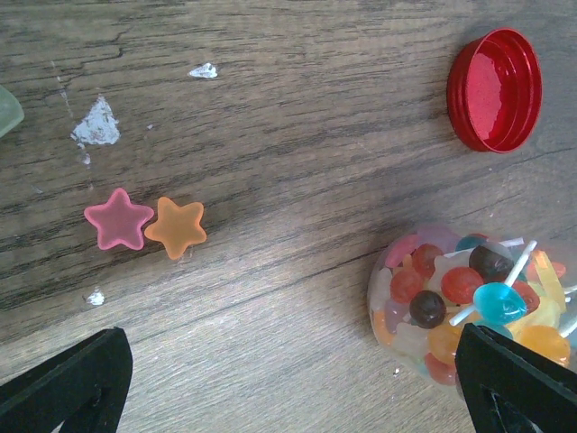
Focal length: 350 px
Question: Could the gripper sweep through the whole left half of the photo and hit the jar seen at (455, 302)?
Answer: no

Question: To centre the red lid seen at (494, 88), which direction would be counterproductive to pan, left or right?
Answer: left

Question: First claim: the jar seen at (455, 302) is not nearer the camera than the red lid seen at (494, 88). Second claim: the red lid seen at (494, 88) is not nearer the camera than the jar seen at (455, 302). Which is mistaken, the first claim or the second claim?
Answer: the first claim

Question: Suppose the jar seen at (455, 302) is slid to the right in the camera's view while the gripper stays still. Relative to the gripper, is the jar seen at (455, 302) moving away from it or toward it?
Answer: away from it

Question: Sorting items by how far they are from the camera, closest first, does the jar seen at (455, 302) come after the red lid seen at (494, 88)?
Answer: no

